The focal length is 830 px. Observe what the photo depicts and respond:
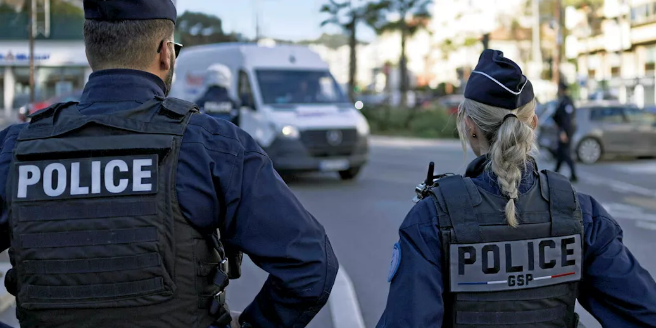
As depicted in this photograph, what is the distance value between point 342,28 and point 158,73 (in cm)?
3899

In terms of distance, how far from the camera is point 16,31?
45.0 metres

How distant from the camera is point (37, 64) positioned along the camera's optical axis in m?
45.1

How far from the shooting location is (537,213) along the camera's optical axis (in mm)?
2354

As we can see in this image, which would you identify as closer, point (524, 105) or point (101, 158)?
point (101, 158)

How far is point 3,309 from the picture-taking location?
5909 millimetres

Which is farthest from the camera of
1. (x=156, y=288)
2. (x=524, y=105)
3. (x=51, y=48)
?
(x=51, y=48)

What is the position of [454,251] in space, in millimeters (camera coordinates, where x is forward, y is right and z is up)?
(2249, 342, -235)

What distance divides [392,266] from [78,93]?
84.1ft

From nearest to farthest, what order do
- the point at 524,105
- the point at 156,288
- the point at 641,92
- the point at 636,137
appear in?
the point at 156,288, the point at 524,105, the point at 636,137, the point at 641,92

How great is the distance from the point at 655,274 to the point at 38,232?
21.3 ft

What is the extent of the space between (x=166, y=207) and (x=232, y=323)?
0.41 meters

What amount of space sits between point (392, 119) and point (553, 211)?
34.9 metres

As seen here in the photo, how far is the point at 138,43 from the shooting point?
2.19m

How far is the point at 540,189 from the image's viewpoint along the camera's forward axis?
2.39m

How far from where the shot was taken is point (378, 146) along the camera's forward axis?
2736 centimetres

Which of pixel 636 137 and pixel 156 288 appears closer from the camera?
pixel 156 288

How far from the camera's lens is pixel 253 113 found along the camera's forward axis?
14180 millimetres

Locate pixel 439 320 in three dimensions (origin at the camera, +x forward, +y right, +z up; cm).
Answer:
(220, 30, -41)

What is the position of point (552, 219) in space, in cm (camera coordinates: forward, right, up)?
(235, 63, -16)

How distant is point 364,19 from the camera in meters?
40.5

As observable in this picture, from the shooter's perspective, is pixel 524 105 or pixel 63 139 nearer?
pixel 63 139

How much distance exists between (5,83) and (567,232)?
4562 centimetres
